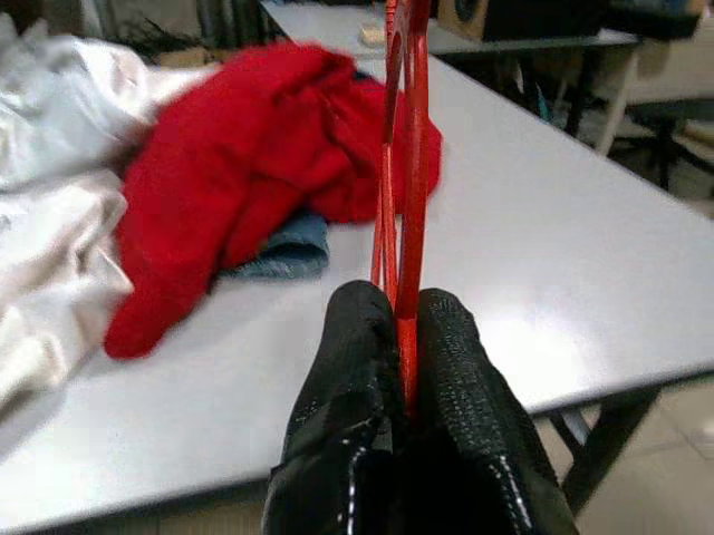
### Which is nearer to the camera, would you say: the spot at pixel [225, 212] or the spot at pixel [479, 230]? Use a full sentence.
Of the spot at pixel [225, 212] and the spot at pixel [479, 230], the lower depth value goes to the spot at pixel [225, 212].

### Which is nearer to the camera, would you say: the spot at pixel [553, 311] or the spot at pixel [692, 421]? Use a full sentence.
Of the spot at pixel [553, 311] and the spot at pixel [692, 421], the lower depth value goes to the spot at pixel [553, 311].

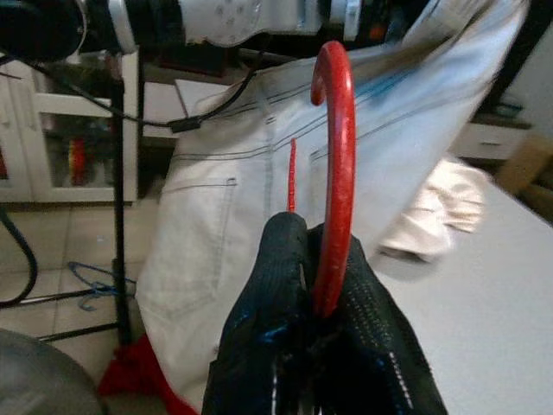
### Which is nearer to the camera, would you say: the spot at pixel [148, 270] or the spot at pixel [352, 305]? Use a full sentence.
Of the spot at pixel [148, 270] and the spot at pixel [352, 305], the lower depth value goes to the spot at pixel [352, 305].

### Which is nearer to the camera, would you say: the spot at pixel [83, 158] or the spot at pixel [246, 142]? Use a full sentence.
Of the spot at pixel [83, 158] and the spot at pixel [246, 142], the lower depth value goes to the spot at pixel [246, 142].

